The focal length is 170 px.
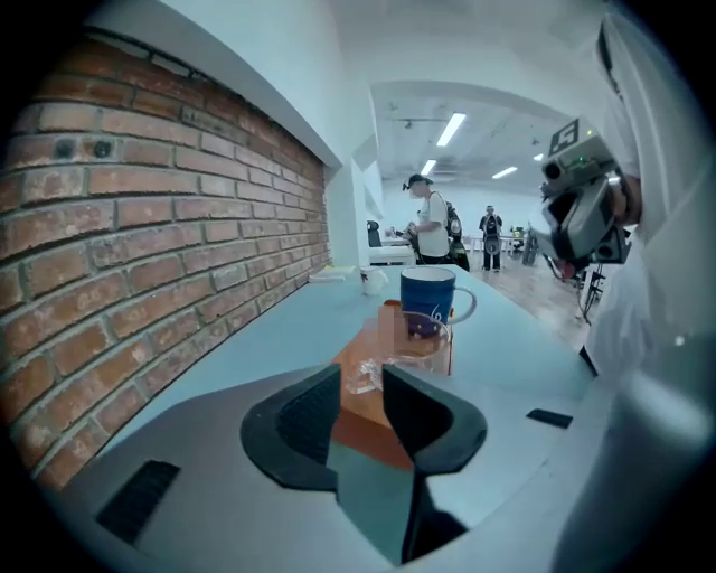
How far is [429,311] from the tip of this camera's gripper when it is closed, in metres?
0.12

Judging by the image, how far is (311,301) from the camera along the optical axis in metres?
0.57

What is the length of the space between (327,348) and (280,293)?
359mm

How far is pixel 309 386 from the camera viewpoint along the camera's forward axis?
0.08m

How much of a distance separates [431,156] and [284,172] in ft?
16.52

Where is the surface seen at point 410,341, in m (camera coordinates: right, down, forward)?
(0.065, 0.078, 0.215)

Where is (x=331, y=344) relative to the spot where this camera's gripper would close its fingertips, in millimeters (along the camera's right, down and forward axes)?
(-70, 73, 231)

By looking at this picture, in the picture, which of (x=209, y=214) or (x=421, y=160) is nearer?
(x=209, y=214)

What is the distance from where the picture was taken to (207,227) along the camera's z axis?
11.87 inches

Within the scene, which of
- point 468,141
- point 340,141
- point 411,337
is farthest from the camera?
point 468,141

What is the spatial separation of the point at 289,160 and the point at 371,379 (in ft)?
2.73

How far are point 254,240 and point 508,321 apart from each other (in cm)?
74.6

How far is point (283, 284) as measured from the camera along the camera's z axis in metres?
0.61

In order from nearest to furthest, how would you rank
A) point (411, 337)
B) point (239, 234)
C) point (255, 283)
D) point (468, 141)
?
point (411, 337) → point (239, 234) → point (255, 283) → point (468, 141)

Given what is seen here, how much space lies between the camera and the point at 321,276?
811 mm

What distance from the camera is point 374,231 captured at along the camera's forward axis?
8.610 feet

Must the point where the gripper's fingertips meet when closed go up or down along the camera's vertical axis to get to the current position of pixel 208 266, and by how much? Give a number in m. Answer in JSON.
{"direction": "up", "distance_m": 0.093}

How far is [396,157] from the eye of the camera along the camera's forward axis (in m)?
3.94

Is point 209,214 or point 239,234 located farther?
point 239,234

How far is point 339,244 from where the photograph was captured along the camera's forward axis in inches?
43.01

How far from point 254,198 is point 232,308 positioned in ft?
1.11

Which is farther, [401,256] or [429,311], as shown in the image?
[401,256]

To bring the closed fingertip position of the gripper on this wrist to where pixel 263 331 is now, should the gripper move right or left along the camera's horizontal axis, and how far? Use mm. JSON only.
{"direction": "left", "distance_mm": 261}

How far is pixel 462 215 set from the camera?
4.73 m

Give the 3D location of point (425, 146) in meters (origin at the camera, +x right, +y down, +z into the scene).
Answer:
(1.563, -3.356, 3.282)

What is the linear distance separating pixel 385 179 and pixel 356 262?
5044 millimetres

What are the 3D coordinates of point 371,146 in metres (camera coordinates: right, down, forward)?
(0.073, -0.944, 0.965)
